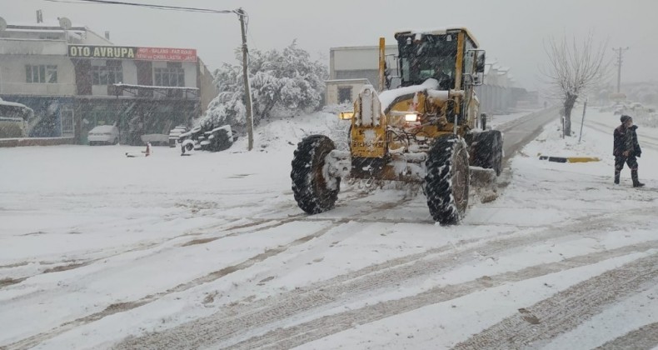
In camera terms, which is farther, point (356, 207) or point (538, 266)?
point (356, 207)

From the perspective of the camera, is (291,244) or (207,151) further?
(207,151)

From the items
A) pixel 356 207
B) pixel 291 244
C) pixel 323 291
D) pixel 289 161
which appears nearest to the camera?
pixel 323 291

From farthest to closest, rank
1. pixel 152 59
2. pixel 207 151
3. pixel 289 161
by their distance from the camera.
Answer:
pixel 152 59, pixel 207 151, pixel 289 161

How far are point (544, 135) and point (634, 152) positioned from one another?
17583mm

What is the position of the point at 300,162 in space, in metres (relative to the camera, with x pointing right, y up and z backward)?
(-0.41, 0.17, -6.88)

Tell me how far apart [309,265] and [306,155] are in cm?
246

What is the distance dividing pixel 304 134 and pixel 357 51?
65.2ft

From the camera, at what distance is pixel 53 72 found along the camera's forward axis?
36156 mm

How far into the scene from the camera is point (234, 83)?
2784 centimetres

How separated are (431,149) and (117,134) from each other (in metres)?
31.0

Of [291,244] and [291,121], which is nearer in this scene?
[291,244]

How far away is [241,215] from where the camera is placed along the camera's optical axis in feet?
24.1

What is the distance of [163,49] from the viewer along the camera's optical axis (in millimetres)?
36031

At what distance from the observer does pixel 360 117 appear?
638 cm

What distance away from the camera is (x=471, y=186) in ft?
26.6

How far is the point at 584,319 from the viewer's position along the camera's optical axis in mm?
3504

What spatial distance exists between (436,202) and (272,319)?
3107 millimetres

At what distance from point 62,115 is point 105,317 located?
38.2 m

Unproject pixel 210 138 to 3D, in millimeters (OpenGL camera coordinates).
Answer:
(-5588, 1706, -22578)

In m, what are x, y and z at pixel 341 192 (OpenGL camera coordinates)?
(0.23, -0.35, -9.30)

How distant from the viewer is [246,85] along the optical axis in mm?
21781

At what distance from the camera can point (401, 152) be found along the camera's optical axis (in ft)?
22.2
